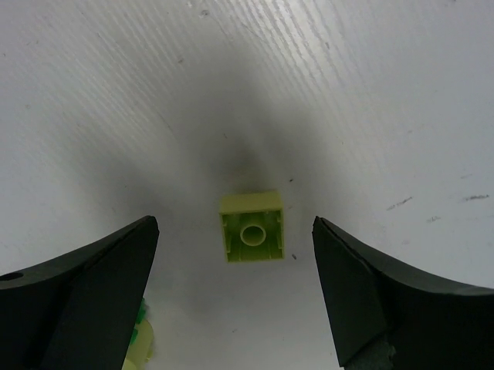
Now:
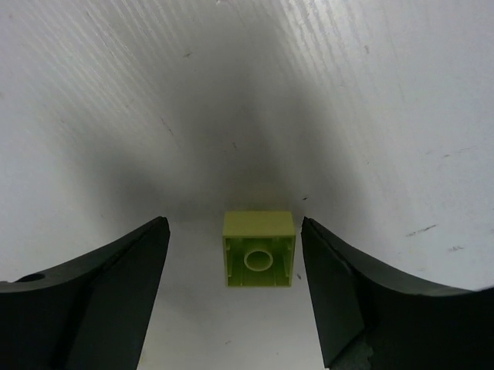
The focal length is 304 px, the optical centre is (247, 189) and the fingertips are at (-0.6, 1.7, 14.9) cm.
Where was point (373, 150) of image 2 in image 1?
[346, 132]
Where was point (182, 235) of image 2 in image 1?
[183, 222]
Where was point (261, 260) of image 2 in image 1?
[255, 234]
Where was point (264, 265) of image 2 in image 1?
[258, 239]
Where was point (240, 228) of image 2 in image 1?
[234, 205]
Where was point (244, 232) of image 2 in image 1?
[238, 208]
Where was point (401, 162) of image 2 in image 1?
[373, 141]
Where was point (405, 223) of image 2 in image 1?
[384, 198]
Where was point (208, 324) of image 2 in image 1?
[213, 309]
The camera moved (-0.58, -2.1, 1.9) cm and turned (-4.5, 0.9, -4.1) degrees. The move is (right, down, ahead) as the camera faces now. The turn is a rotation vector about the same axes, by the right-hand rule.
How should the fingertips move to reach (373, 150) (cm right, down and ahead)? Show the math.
Same point in image 1: (346, 132)
Lens distortion: small
Corrected for the turn = (346, 132) rotated by (4.5, -0.9, 4.1) degrees = (347, 114)
Parallax in y = 114 - 150 = -36 px
Pixels from centre = 114 - 189 = -75 px
Depth = (focal length * move down - pixels from centre * move ahead) / parallax = (304 * (-2.1) - (-75) * 1.9) / (-36) = (-638.4 - (-142.5)) / (-36) = -495.9 / (-36) = 13.8 cm
Right of the camera = (x - centre x) * depth / focal length = (373 - 247) * 13.8 / 304 = 5.7 cm
Down from the camera = (y - centre y) * depth / focal length = (150 - 189) * 13.8 / 304 = -1.8 cm
From the fingertips = (right, down, depth) - fingertips = (5.7, -1.8, 13.8) - (-0.6, 1.7, 14.9) = (6.3, -3.5, -1.1) cm
Between the fingers? no
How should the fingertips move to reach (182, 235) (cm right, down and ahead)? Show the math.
Same point in image 1: (183, 222)
Lens distortion: small
Corrected for the turn = (183, 222) rotated by (4.5, -0.9, 4.1) degrees = (177, 193)
Parallax in y = 193 - 235 = -42 px
Pixels from centre = 193 - 189 = 4 px
Depth = (focal length * move down - pixels from centre * move ahead) / parallax = (304 * (-2.1) - 4 * 1.9) / (-42) = (-638.4 - 7.6) / (-42) = -646 / (-42) = 15.4 cm
Right of the camera = (x - centre x) * depth / focal length = (182 - 247) * 15.4 / 304 = -3.3 cm
Down from the camera = (y - centre y) * depth / focal length = (235 - 189) * 15.4 / 304 = 2.3 cm
From the fingertips = (right, down, depth) - fingertips = (-3.3, 2.3, 15.4) - (-0.6, 1.7, 14.9) = (-2.7, 0.6, 0.5) cm
Between the fingers? maybe
